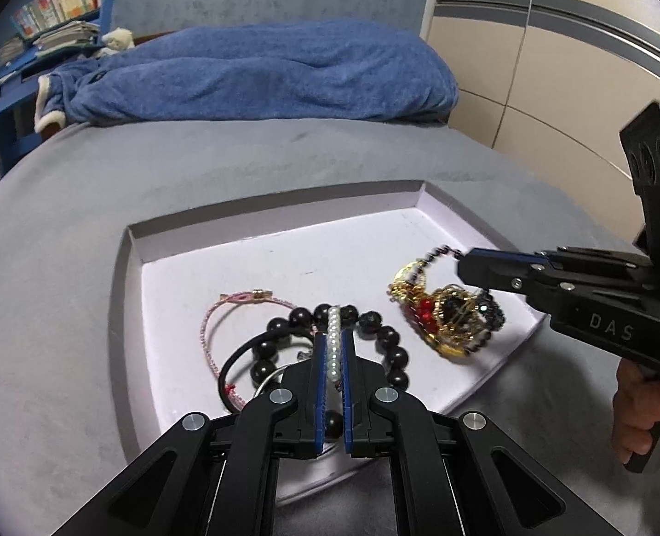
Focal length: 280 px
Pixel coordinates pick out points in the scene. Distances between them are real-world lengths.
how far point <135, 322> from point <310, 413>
approximately 12.8cm
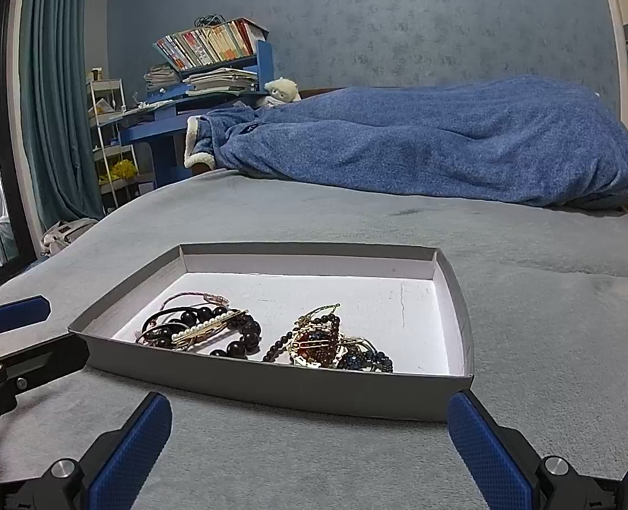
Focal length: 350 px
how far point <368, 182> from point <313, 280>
approximately 63.0cm
